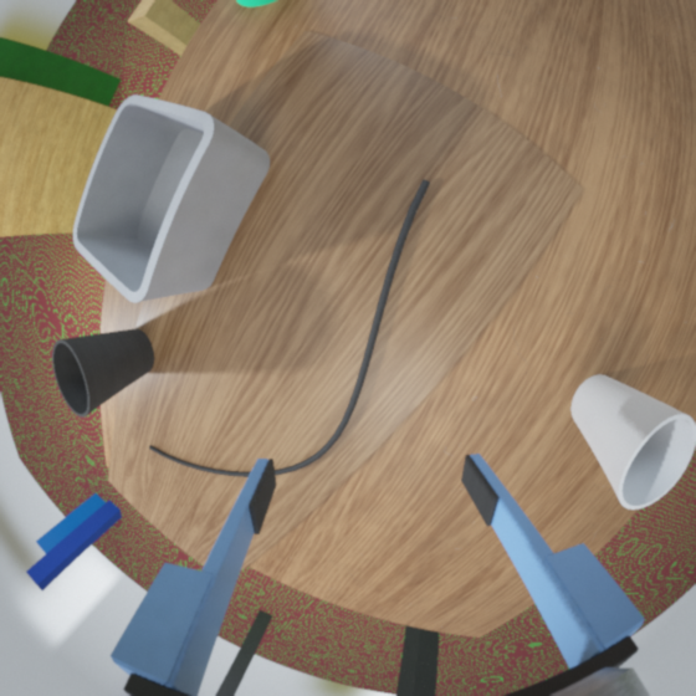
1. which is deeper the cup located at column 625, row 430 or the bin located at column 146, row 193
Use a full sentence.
Comparing the bin located at column 146, row 193 and the cup located at column 625, row 430, the more distant object is the bin.
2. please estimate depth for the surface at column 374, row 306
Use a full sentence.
The picture puts the surface at column 374, row 306 at a depth of 22.8 cm.
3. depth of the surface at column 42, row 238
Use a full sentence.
The surface at column 42, row 238 is at a depth of 137.7 cm.
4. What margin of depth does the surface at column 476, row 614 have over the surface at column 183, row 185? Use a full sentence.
The distance from the camera to the surface at column 476, row 614 minus the distance to the surface at column 183, row 185 comes out to 15.6 cm.
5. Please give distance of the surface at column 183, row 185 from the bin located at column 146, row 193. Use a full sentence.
A straight line from the surface at column 183, row 185 to the bin located at column 146, row 193 would be 14.0 cm long.
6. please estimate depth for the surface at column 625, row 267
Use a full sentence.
Relative to the camera, the surface at column 625, row 267 sits at a depth of 17.5 cm.
